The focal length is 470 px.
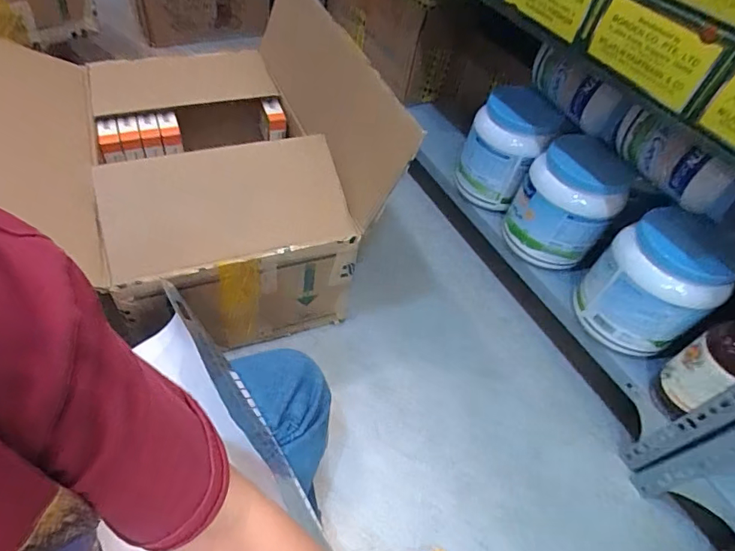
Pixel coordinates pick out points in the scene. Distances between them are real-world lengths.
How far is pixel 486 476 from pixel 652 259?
0.37 metres

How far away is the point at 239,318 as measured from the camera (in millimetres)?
672

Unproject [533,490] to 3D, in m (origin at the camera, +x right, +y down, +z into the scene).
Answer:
(0.230, 0.302, 0.677)

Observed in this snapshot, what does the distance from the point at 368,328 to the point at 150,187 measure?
415 mm

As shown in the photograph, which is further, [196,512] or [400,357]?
[400,357]

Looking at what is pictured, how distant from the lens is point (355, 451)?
675 millimetres

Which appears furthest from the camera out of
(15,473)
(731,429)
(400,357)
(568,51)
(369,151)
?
(369,151)

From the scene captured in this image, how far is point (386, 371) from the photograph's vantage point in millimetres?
768

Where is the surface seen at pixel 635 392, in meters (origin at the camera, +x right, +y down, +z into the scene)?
(0.375, 0.165, 0.693)

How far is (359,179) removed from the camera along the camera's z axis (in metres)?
1.07

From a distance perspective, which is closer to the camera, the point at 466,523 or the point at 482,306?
the point at 466,523

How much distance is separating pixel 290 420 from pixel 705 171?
22.35 inches

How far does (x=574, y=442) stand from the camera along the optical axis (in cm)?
74.3

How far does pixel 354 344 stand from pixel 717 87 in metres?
0.56

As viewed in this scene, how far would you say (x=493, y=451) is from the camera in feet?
2.32

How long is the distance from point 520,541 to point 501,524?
2.9 cm

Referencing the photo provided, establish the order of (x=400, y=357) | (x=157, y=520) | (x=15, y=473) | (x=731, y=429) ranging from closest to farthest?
(x=15, y=473) < (x=157, y=520) < (x=731, y=429) < (x=400, y=357)

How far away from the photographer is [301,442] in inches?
21.11

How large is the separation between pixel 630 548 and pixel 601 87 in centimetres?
61.7

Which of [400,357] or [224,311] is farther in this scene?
[400,357]

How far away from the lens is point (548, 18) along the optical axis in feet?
1.93

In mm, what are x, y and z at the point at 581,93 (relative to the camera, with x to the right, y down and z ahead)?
(304, -262, 700)

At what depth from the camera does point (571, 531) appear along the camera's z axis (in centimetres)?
65.4
